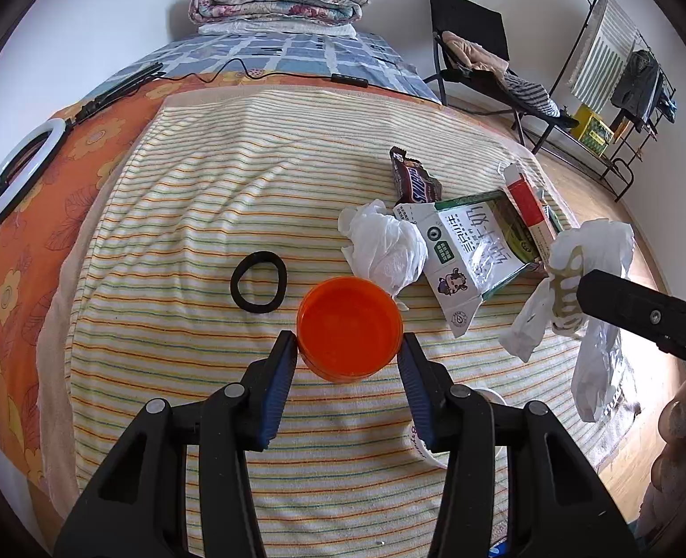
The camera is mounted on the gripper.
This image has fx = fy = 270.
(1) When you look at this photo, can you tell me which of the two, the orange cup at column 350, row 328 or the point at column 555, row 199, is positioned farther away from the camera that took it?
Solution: point at column 555, row 199
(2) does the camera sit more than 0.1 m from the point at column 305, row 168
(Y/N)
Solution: Y.
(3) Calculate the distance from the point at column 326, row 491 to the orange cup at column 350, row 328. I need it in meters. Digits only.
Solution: 0.094
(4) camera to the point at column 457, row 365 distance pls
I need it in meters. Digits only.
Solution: 0.162
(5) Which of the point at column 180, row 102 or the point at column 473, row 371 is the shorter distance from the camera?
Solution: point at column 473, row 371
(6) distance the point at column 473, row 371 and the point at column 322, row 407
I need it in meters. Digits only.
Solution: 0.102
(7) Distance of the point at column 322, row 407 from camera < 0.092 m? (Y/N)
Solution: N.
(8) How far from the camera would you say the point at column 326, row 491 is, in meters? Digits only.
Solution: 0.114
